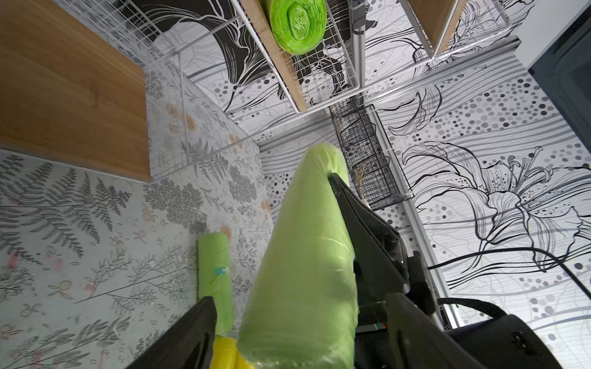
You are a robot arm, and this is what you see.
How far is the surface at [391, 103] from where the picture was taken?
(1) 76 centimetres (2) 179 centimetres (3) 117 centimetres (4) 274 centimetres
Answer: 1
Find the distance between the surface at [318, 67] and the camera.
(1) 22 centimetres (2) 61 centimetres (3) 37 centimetres
Answer: 2
what is distance of the surface at [423, 19] to the camera
(1) 11 centimetres (2) 23 centimetres
Answer: 2
How far does the surface at [106, 181] lie from the point of view of this shot?
(1) 18 centimetres (2) 12 centimetres (3) 25 centimetres
Answer: 3
Figure out the depth difference between the surface at [467, 105] and the closer surface at [69, 229]
(1) 69 centimetres (2) 48 centimetres (3) 99 centimetres
Answer: 2
Checking: how far is the surface at [390, 168] from my camera right now?
(1) 554 centimetres (2) 273 centimetres (3) 66 centimetres (4) 134 centimetres
Answer: 3
